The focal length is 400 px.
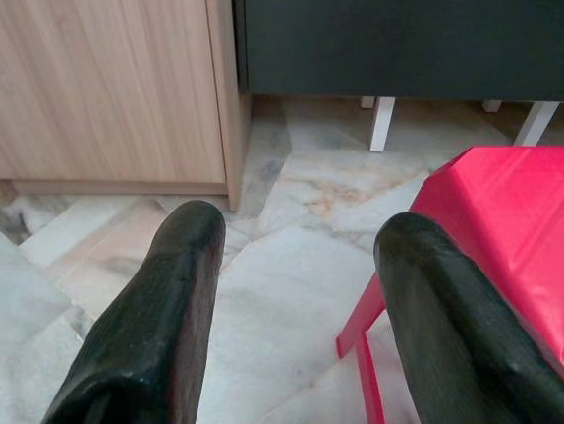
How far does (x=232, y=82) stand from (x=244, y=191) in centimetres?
28.5

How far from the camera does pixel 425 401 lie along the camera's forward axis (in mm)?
80

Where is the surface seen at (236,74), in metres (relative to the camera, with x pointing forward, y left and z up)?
(0.855, 0.098, 0.294)

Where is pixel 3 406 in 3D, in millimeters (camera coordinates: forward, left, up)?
(624, 447, -312)

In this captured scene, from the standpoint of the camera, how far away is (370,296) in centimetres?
56.2

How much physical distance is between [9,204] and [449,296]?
109.7cm

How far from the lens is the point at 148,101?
2.424 feet

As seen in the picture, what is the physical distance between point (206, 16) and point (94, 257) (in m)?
0.53

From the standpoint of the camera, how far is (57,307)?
0.75 m

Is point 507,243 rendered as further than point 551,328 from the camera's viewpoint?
Yes

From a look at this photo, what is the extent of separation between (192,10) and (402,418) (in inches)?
28.35

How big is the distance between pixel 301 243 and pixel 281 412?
0.35 meters

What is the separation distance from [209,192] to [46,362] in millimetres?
459

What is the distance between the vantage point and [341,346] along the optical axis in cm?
68.9

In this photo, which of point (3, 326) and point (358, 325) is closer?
point (358, 325)

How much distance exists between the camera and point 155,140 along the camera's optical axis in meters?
0.80

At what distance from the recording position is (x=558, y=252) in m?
0.29

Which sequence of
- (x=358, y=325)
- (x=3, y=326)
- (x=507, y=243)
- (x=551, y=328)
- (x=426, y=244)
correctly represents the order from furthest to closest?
(x=3, y=326) → (x=358, y=325) → (x=507, y=243) → (x=551, y=328) → (x=426, y=244)

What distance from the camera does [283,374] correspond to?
2.193 ft

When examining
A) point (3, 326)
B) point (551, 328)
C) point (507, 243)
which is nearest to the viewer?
point (551, 328)

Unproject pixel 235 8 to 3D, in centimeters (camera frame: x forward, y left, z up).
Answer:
(77.4, 9.1, 39.6)

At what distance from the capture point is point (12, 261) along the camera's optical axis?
32.25 inches

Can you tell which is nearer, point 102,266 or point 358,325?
point 358,325
